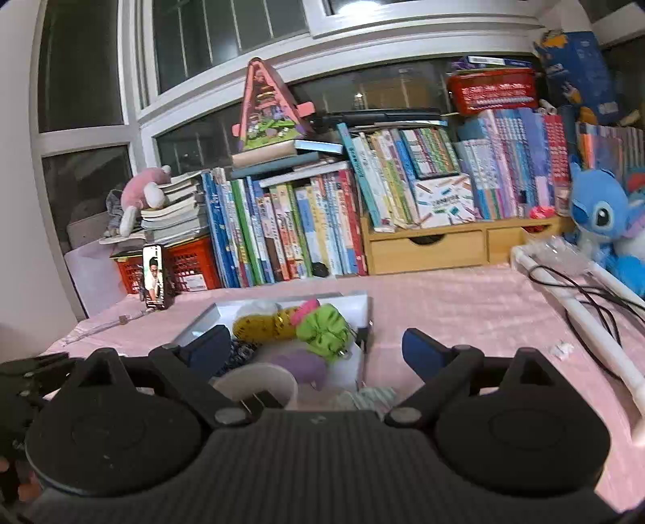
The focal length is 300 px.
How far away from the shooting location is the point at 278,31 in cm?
76.6

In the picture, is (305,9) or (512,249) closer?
(512,249)

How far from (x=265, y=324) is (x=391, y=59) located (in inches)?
27.59

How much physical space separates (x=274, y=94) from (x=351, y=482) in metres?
0.77

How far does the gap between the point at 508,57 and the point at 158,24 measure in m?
1.25

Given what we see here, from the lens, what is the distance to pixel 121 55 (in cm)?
75.6

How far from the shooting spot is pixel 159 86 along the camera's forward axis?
0.88 metres

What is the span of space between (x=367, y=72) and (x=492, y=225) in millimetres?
532

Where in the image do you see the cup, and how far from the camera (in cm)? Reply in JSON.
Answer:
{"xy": [257, 387], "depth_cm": 24.8}

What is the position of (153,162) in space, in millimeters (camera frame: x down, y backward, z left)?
(-339, -931, 596)

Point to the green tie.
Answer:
(323,331)

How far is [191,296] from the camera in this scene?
0.71m

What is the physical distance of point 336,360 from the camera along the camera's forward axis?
36.0 centimetres

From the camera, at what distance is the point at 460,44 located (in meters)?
0.57

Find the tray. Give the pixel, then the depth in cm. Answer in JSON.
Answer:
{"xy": [201, 323], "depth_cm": 51.1}

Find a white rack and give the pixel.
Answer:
[585, 319]

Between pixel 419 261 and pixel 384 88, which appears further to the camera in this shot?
pixel 384 88

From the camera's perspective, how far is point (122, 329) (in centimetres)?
58.8

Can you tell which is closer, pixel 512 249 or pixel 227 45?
pixel 512 249

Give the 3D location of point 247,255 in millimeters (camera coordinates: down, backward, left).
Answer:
(-2, -718, 173)

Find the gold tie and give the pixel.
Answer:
(261,323)

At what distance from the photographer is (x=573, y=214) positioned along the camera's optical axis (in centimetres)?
39.2
